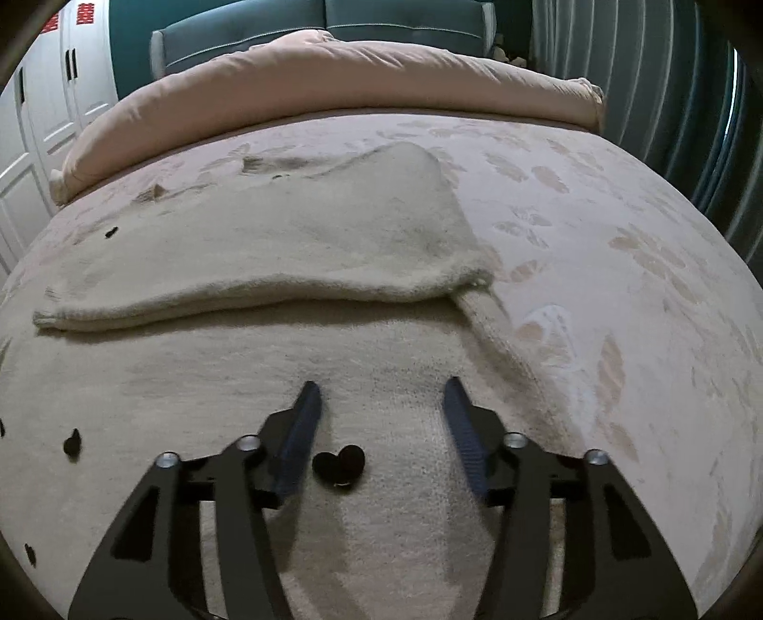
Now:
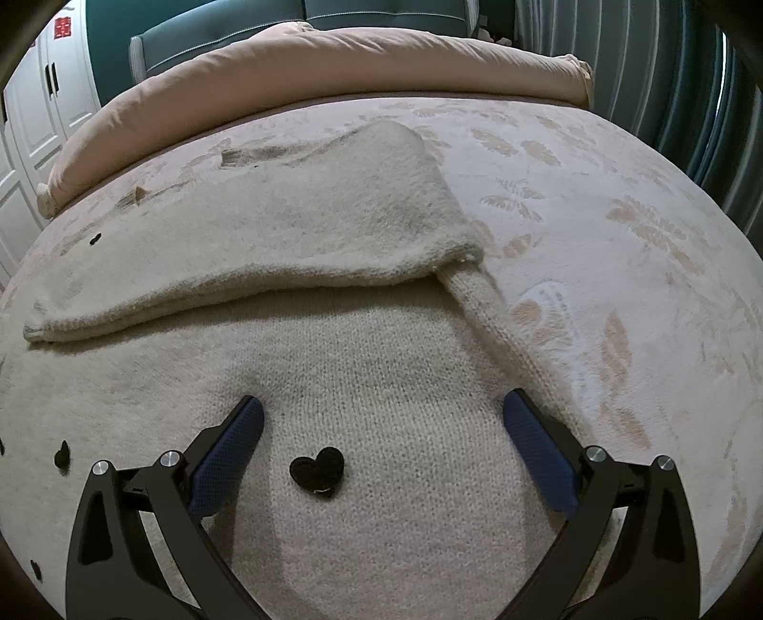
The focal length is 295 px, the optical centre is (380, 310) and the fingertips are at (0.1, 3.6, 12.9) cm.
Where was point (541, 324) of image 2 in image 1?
[543, 342]
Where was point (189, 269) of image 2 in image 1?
[216, 273]
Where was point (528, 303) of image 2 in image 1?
[532, 324]
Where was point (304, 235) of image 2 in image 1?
[328, 250]
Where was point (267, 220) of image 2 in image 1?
[293, 232]
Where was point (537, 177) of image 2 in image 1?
[546, 203]
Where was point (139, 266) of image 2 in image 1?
[162, 265]
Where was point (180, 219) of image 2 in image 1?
[204, 222]
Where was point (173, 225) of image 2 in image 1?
[197, 228]
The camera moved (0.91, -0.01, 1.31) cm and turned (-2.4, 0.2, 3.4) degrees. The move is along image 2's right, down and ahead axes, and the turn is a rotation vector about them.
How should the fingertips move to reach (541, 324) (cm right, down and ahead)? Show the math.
Same point in image 1: (543, 342)
Lens distortion: too large to triangulate
Depth ≈ 13.7 cm
Right of the camera ≈ 8.4 cm
Down from the camera ≈ 0.7 cm
From the fingertips = (right, down, depth) - fingertips = (8.4, 0.7, 13.7) - (0.1, 3.6, 12.9) = (8.3, -2.9, 0.8) cm
Is that point where the fingertips would close? no
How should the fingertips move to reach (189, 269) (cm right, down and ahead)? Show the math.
Same point in image 1: (216, 273)
Lens distortion: too large to triangulate
Depth ≈ 14.3 cm
Right of the camera ≈ -11.1 cm
Down from the camera ≈ -2.4 cm
From the fingertips = (right, down, depth) - fingertips = (-11.1, -2.4, 14.3) - (0.1, 3.6, 12.9) = (-11.2, -6.0, 1.4) cm
Is that point where the fingertips would close? no
